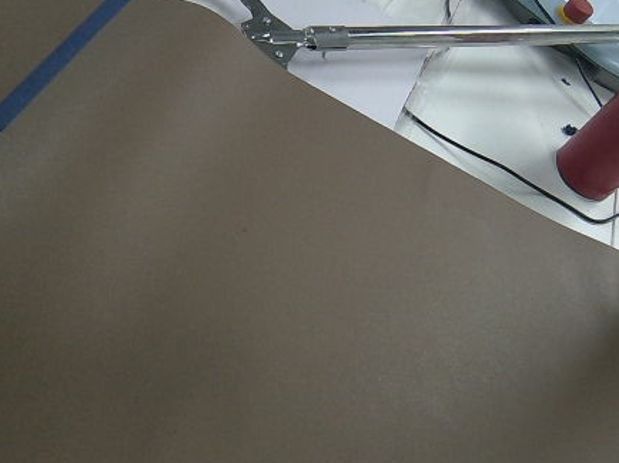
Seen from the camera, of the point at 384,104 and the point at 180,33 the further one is the point at 384,104.
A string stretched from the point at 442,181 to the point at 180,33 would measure 6.8 inches.
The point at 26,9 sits 14.0 inches from the camera.
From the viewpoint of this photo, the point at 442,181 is 15.5 inches away.
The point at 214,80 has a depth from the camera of 14.7 inches.
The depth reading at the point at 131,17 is 14.8 inches.
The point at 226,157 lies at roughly 13.7 inches from the camera.
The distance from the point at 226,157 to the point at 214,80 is 2.1 inches.
